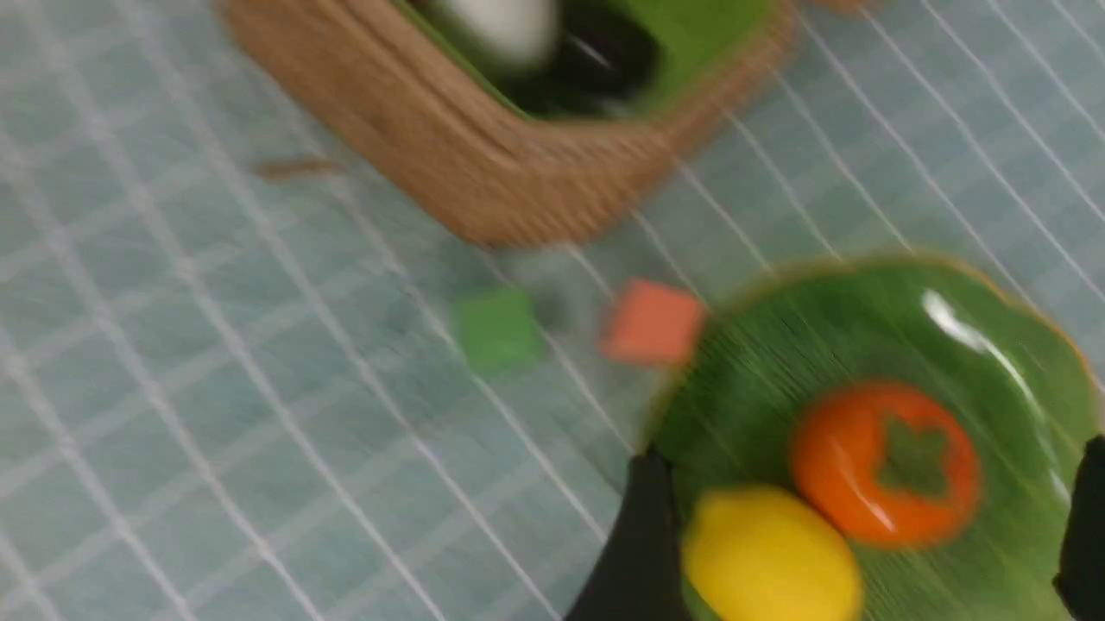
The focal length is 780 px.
Question: Width of the green cube at (497, 329) greater than 1.9 cm? (yes/no)
Answer: yes

Question: Range to the plate? Answer in cm.
Answer: About 41.3 cm.

Question: please estimate depth for the green cube at (497, 329)
Answer in cm.
Answer: The camera is 36.7 cm from the green cube at (497, 329).

